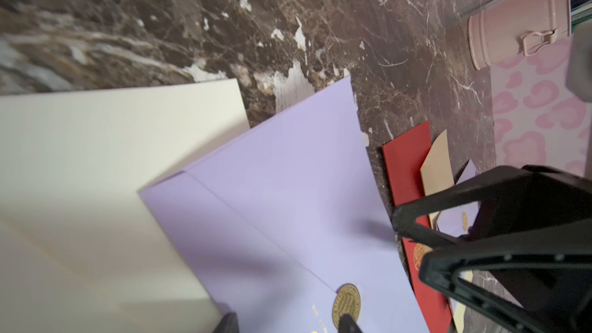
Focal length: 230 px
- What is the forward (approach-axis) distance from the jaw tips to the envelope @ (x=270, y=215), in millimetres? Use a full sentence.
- Measured along the approach axis, the fingertips are short of the envelope @ (x=270, y=215) by 35 millimetres.
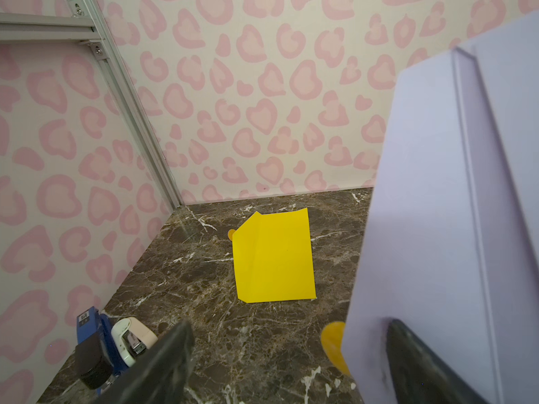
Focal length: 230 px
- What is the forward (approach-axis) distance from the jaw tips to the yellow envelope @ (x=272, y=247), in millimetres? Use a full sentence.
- Measured along the approach axis, the fingertips are short of the yellow envelope @ (x=272, y=247) by 301 millimetres.
